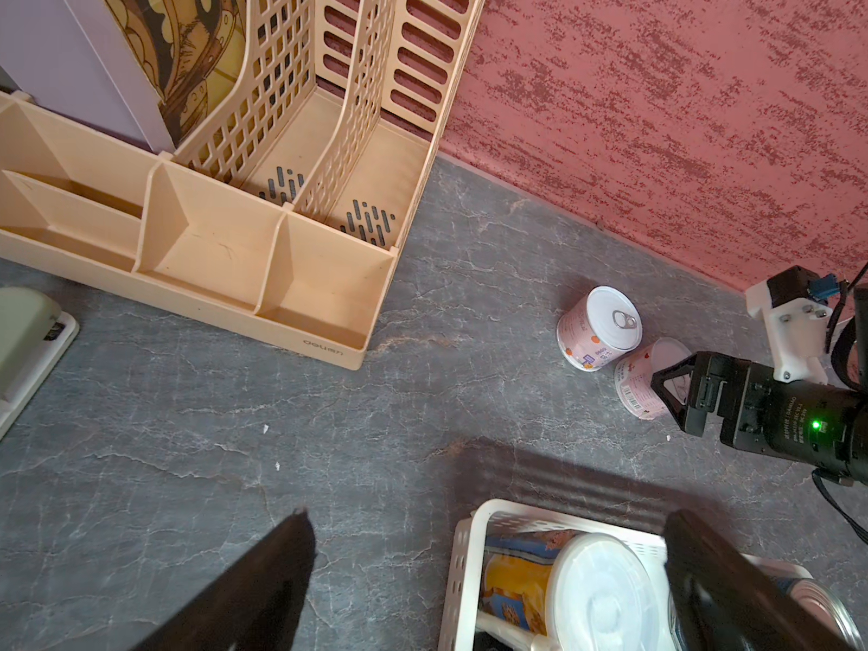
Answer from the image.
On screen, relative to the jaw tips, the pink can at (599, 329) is higher.
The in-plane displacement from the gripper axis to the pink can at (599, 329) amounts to 5 inches right and 4 inches down.
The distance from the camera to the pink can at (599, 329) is 15 inches.
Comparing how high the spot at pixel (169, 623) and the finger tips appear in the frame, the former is lower.
